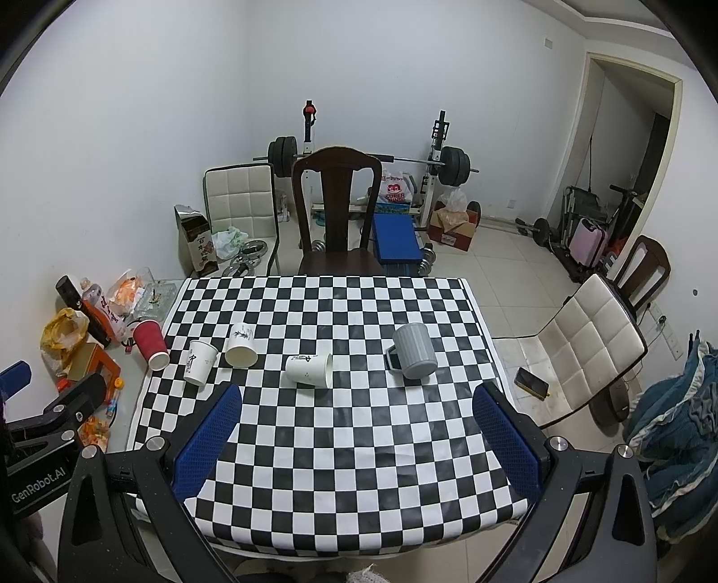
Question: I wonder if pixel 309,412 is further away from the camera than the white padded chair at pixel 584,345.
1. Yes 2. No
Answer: 2

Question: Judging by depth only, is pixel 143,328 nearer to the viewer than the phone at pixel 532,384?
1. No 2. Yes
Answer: 2

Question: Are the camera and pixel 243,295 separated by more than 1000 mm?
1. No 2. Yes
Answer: 1

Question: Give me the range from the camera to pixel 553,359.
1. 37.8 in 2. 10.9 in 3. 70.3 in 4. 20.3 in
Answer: 1

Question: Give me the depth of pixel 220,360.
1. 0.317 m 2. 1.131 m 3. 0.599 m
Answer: 3

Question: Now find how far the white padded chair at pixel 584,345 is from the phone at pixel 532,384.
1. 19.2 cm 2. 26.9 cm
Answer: 2

